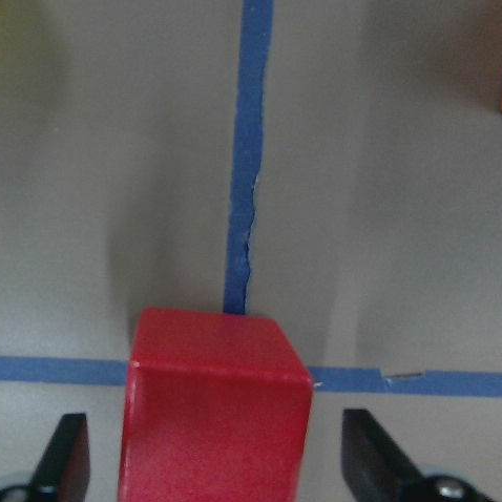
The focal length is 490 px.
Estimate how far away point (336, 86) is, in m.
0.159
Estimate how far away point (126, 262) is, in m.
0.170
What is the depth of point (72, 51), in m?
0.158
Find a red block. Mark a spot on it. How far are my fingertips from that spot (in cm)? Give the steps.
Where the fingertips would meet: at (213, 431), depth ~ 16.0 cm
Red block: at (220, 389), depth ~ 12.7 cm
Forward = object depth - fingertip depth = 12.7 - 16.0 = -3.3 cm
Right of the fingertips ~ 0.0 cm
Down from the fingertips ~ -2.3 cm
Total distance = sqrt(forward**2 + right**2 + down**2) = sqrt((-3.3)**2 + 0.0**2 + (-2.3)**2) = 4.0 cm
